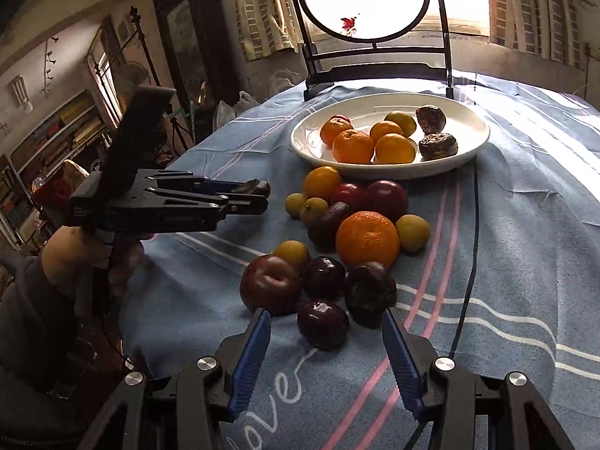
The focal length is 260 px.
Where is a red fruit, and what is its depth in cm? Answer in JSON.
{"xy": [385, 197], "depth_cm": 19.0}
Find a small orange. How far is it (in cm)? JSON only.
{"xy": [366, 237], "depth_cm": 16.6}
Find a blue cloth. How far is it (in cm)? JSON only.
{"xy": [545, 264], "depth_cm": 14.6}
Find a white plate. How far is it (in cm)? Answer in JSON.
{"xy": [364, 111], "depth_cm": 38.2}
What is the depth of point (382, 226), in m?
0.17
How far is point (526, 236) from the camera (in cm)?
16.3
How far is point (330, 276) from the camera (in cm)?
16.4
